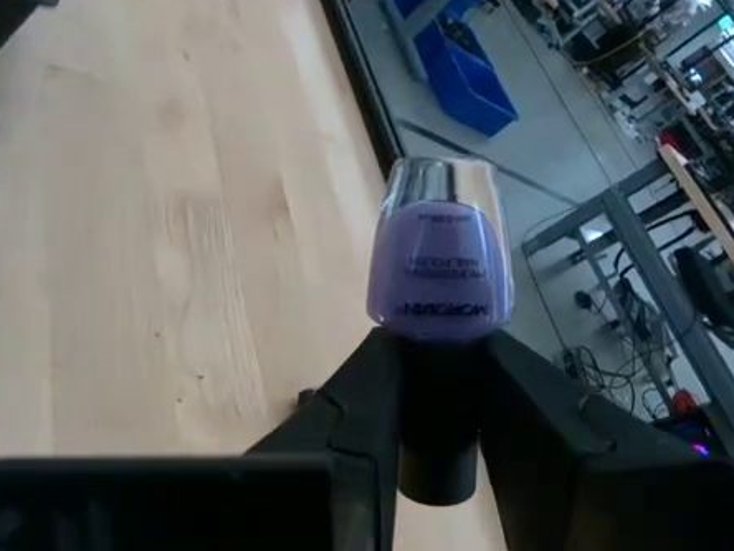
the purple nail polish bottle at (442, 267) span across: 24 mm
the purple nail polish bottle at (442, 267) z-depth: 88 mm
